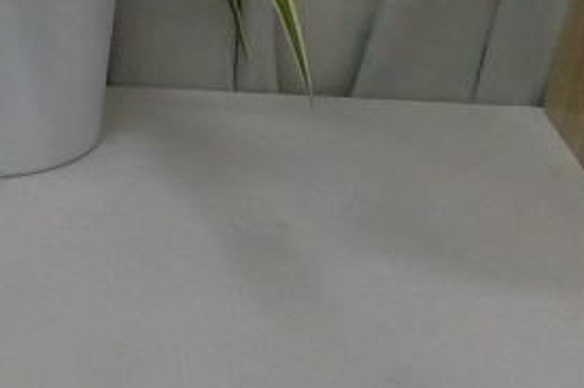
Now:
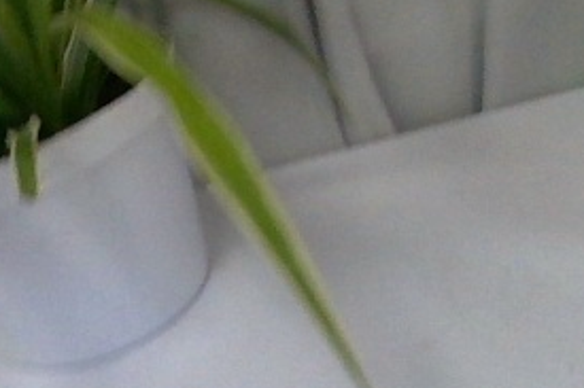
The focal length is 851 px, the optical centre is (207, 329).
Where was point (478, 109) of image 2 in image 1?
[348, 93]
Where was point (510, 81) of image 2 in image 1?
[379, 78]
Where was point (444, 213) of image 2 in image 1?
[309, 150]
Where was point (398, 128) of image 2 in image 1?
[280, 88]
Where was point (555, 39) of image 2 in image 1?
[422, 52]
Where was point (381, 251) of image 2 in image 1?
[253, 162]
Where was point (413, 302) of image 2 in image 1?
[274, 199]
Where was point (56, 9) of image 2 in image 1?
out of view
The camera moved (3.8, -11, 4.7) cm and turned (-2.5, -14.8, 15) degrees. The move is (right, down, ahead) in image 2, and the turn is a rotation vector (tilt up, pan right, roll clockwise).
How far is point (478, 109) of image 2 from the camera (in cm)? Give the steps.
In image 1: (348, 93)
Lens distortion: small
Without the rotation = (348, 93) rotated by (2.5, 14.8, -15) degrees = (511, -27)
Shift in y = -27 - 109 = -136 px
Pixels from centre = -27 - 329 = -356 px
Depth = (focal length * move down - pixels from centre * move ahead) / shift = (851 * (-11) - (-356) * 4.7) / (-136) = (-9361 - (-1673.2)) / (-136) = -7687.8 / (-136) = 56.5 cm
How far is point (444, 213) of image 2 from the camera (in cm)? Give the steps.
In image 1: (309, 150)
Lens distortion: small
Without the rotation = (309, 150) rotated by (2.5, 14.8, -15) degrees = (484, 47)
Shift in y = 47 - 213 = -166 px
Pixels from centre = 47 - 329 = -282 px
Depth = (focal length * move down - pixels from centre * move ahead) / shift = (851 * (-11) - (-282) * 4.7) / (-166) = (-9361 - (-1325.4)) / (-166) = -8035.6 / (-166) = 48.4 cm
